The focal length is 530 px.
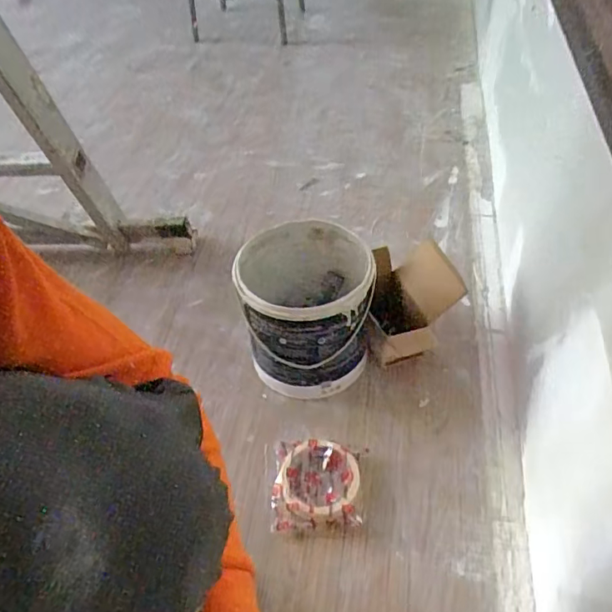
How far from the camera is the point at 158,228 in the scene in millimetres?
972

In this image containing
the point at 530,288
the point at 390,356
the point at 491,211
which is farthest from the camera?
the point at 491,211

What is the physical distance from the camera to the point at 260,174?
1.208 m

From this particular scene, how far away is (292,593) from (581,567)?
31.2cm

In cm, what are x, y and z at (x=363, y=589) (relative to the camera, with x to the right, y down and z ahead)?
(6.7, 33.1, 61.4)

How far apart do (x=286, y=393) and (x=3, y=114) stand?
53.6 centimetres

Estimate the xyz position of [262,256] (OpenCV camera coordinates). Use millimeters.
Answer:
(-68, -77, 815)

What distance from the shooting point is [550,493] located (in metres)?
0.594

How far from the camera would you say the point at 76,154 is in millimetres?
800

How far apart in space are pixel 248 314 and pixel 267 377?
0.439 feet

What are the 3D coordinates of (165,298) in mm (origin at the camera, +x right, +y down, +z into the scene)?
(-246, -14, 921)

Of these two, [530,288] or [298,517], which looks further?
[530,288]

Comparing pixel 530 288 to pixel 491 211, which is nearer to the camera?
pixel 530 288

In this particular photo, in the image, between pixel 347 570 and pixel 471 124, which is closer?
pixel 347 570

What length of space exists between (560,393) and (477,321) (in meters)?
0.257

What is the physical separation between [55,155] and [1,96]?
0.355 ft

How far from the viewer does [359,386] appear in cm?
79.2

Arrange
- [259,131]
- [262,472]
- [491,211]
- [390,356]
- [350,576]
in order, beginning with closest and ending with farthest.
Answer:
[350,576] → [262,472] → [390,356] → [491,211] → [259,131]

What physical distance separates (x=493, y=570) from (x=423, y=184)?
80.7 centimetres

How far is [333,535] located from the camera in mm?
644

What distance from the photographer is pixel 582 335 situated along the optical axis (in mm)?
571

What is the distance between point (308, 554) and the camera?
64.1 cm

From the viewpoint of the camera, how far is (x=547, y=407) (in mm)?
636
